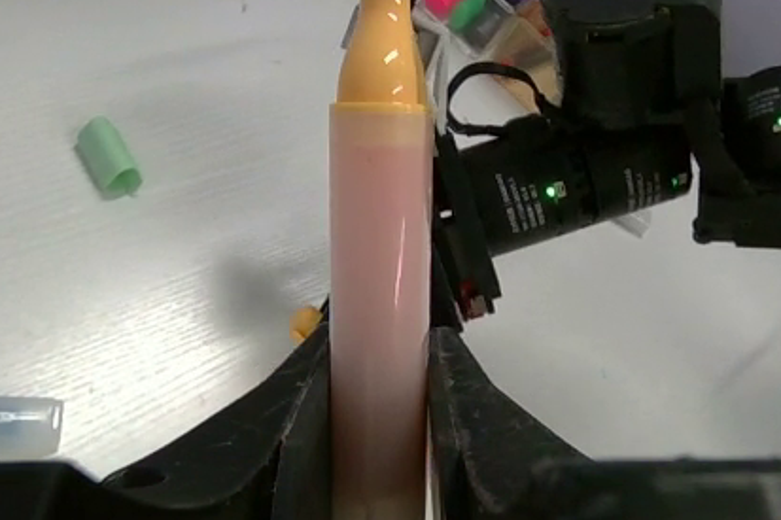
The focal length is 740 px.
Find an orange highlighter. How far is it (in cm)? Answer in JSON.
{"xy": [379, 114], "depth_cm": 10.0}
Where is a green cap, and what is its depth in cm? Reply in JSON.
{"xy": [101, 148], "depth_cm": 41.6}
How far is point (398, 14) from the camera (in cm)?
10.3
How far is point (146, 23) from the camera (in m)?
0.493
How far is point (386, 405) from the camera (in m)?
0.107
